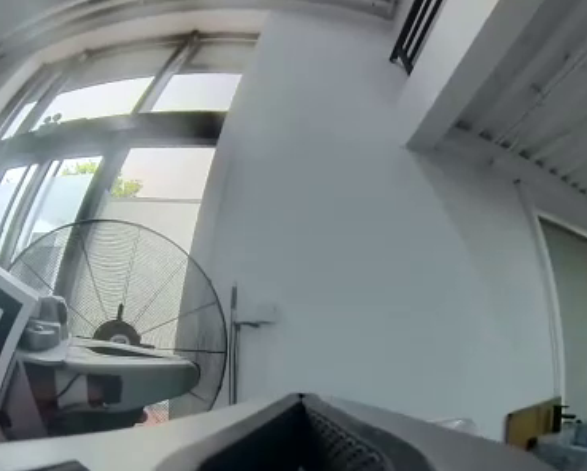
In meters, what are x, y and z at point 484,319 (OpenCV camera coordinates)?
(1.067, 0.427, 1.056)

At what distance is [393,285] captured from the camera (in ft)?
3.56

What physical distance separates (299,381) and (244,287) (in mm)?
464

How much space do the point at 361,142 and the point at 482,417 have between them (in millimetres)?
1752

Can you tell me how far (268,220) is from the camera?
1172mm

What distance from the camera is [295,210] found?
47.60 inches

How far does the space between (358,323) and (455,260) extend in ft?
2.35

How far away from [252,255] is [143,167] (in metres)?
1.28

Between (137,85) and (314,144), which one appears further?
(137,85)

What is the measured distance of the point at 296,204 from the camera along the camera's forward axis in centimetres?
122.7

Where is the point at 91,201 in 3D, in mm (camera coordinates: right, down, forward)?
(-1451, -300, 1482)

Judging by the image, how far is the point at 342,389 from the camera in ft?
2.81

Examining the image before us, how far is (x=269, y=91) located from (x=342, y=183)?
3.020ft

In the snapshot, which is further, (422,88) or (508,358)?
(422,88)

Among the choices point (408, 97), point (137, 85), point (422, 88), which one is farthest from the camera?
point (137, 85)

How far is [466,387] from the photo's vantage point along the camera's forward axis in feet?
2.90

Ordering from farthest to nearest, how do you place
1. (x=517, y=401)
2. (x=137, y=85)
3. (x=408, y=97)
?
(x=137, y=85) → (x=408, y=97) → (x=517, y=401)

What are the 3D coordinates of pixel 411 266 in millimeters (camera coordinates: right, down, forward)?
(602, 145, 1142)

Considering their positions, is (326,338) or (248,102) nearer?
(326,338)

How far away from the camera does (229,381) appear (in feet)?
2.65

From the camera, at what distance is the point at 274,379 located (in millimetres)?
852

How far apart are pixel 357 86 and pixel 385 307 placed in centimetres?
171.8

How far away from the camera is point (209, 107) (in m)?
2.09
